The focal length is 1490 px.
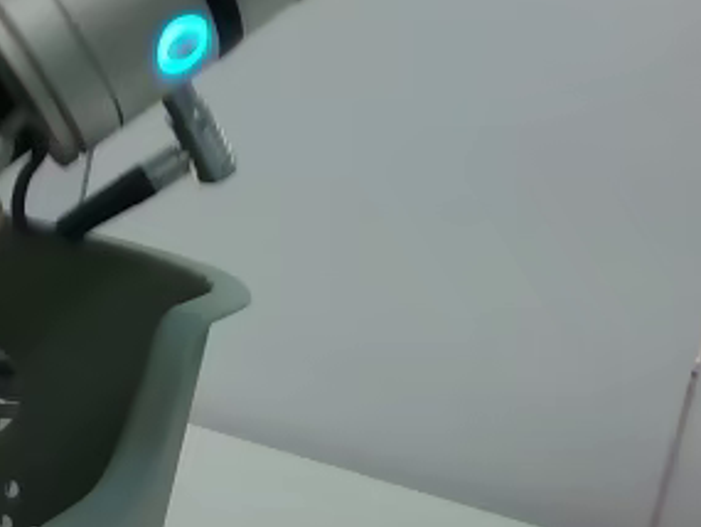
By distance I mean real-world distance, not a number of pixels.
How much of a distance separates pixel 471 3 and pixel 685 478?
0.299 metres

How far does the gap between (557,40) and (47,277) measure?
534mm

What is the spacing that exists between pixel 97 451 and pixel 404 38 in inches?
21.08

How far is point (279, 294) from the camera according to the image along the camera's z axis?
0.922m

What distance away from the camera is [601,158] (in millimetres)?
876

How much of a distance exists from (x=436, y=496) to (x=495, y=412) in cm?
6.4

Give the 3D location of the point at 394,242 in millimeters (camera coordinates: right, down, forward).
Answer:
(26, -12, 904)

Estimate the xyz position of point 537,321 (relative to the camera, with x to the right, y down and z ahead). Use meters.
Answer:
(0.108, 0.034, 0.894)

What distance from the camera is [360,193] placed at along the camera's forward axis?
2.968 ft

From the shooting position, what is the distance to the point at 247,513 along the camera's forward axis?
2.563 feet

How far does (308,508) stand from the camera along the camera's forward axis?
2.668 feet

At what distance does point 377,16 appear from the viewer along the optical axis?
0.889 metres

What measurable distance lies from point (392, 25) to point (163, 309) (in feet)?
1.748

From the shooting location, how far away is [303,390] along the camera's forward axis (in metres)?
0.927

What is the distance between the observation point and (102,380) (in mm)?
391

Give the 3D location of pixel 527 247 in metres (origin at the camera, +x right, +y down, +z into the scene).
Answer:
(0.102, -0.009, 0.889)

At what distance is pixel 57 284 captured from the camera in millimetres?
393

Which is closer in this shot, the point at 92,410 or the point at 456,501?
the point at 92,410

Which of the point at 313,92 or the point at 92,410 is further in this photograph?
the point at 313,92

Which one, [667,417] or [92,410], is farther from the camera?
[667,417]

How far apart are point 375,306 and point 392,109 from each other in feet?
0.389
